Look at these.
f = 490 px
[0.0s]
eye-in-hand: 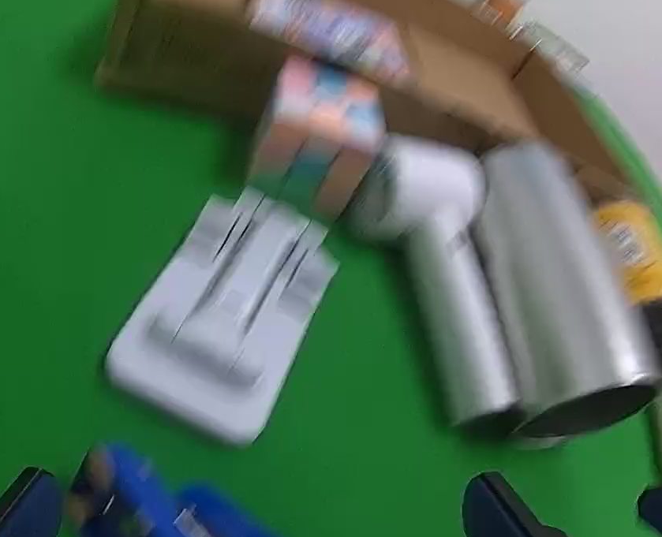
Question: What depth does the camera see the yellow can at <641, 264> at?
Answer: 277 millimeters.

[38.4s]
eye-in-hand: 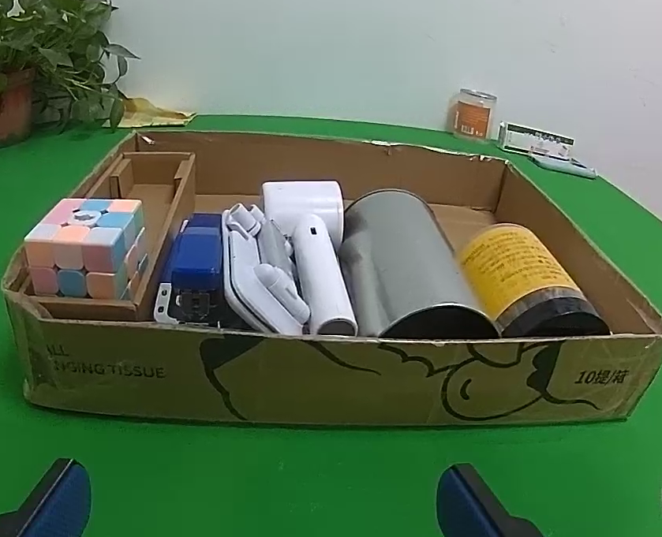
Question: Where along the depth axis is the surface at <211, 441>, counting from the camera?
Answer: 258 millimeters.

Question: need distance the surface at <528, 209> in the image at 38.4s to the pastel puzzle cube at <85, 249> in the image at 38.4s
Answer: 438 millimeters.

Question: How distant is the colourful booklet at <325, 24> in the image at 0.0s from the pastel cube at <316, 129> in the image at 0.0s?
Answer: 188 millimeters.

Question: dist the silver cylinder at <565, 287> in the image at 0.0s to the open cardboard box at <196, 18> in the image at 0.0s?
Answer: 243 millimeters.

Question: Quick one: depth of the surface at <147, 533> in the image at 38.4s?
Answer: 199 millimeters.

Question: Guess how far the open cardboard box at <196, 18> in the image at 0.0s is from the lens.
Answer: 243 millimeters.

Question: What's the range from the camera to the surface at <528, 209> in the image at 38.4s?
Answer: 499 millimeters.

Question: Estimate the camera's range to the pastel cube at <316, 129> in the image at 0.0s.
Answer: 239 millimeters.

